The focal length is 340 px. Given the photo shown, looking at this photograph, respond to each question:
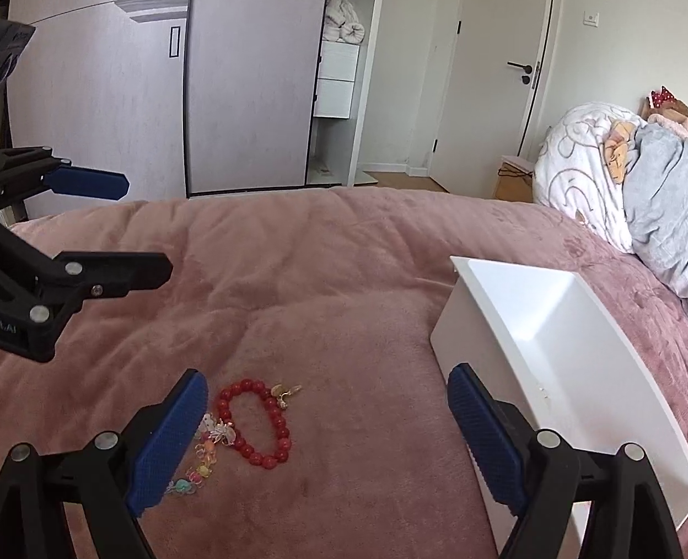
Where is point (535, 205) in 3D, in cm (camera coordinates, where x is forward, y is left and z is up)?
(71.3, -46.4, 17.7)

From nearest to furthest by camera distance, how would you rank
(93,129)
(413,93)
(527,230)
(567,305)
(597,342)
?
(597,342) < (567,305) < (527,230) < (93,129) < (413,93)

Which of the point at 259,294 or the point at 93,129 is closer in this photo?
the point at 259,294

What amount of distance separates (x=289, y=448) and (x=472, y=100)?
229.3 centimetres

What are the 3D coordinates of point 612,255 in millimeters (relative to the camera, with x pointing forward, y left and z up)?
(631, -654, 56)

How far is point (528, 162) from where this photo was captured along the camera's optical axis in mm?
1343

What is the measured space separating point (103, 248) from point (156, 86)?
1.20 meters

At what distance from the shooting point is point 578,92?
3.883 ft

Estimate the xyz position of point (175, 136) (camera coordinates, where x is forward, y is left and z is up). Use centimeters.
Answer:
(127.2, 74.4, 63.4)

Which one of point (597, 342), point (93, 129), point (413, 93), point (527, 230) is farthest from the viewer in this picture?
point (413, 93)

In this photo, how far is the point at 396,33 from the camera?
5.889 feet

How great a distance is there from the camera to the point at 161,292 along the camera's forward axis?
0.32 metres

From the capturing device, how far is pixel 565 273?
0.32 metres

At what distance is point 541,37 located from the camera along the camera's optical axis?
1226 millimetres

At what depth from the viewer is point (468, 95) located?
191.5 centimetres

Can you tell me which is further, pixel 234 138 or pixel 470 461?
pixel 234 138

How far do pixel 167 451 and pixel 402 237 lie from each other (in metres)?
0.40

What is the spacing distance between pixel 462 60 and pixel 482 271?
2282mm

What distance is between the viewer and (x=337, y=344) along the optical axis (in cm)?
30.5

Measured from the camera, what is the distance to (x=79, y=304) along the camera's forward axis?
0.315ft

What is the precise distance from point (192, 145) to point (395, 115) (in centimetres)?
148.0

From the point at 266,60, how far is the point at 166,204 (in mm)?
1190

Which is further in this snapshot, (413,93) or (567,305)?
(413,93)
